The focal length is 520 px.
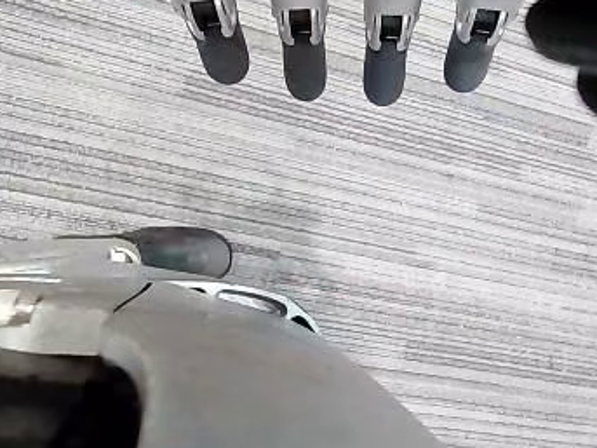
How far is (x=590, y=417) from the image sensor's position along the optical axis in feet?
2.152

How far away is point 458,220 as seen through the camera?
62.8 cm

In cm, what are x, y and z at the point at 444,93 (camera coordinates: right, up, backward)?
(17.8, 15.9, -62.5)

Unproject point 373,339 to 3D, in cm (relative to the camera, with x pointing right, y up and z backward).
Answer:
(8.9, -13.5, -61.8)

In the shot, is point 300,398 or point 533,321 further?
point 533,321

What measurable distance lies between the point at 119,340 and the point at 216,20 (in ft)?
0.288

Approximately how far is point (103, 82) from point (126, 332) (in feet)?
1.599

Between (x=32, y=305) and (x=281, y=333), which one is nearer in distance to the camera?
(x=281, y=333)

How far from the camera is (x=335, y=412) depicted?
11.0 cm

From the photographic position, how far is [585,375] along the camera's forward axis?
654mm

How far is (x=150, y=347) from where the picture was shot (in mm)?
137

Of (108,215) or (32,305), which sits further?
(108,215)

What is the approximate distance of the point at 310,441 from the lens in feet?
0.327

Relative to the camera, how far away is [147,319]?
15.2 cm

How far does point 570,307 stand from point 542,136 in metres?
0.224

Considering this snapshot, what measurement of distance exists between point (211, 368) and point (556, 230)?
2.069 ft

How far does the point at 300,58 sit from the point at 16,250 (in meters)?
0.493

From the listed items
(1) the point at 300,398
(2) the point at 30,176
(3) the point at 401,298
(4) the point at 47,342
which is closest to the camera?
(1) the point at 300,398

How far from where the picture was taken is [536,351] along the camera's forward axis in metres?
0.645

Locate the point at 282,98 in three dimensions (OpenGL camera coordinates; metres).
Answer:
(-0.016, 0.141, -0.598)

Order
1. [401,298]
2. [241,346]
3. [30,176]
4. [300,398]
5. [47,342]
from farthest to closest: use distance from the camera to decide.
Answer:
[401,298]
[30,176]
[47,342]
[241,346]
[300,398]

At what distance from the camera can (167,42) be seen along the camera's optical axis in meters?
0.582
